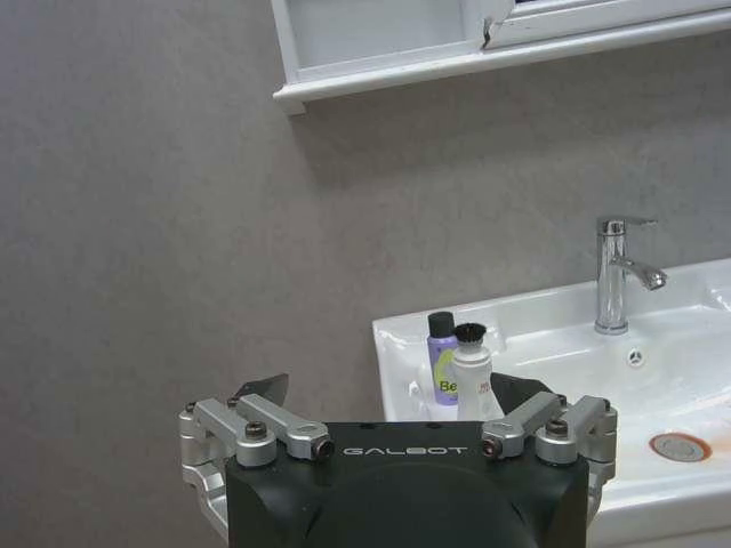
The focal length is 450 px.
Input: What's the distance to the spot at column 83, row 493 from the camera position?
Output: About 862 millimetres from the camera.
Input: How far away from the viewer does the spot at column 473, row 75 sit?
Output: That's 721 millimetres.
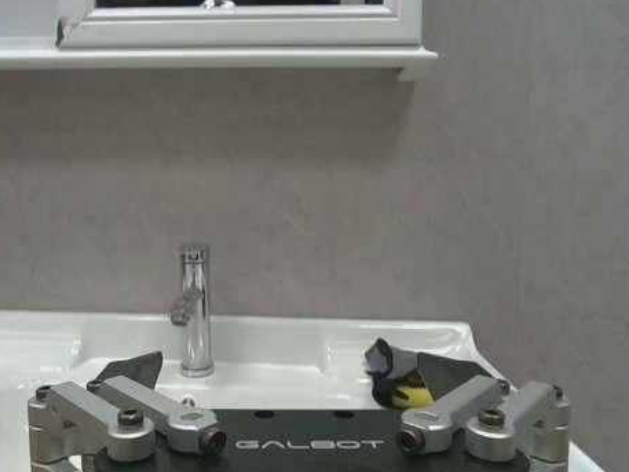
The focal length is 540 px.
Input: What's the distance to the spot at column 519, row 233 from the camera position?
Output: About 845 millimetres from the camera.
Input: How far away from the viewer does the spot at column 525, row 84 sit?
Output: That's 827 millimetres.
